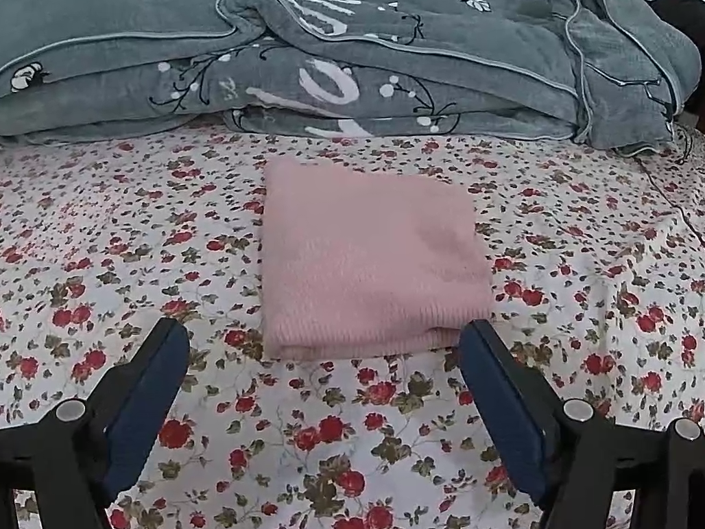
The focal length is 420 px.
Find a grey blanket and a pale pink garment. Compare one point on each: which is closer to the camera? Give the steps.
Grey blanket: at (84, 47), depth ≈ 55.7 cm
Pale pink garment: at (374, 264), depth ≈ 32.8 cm
Compare the depths: 32.8 < 55.7
Answer: pale pink garment
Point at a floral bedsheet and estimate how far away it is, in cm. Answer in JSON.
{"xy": [355, 475], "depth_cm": 24.9}
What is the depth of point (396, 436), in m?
0.265
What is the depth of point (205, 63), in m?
0.625
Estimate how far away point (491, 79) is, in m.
0.630
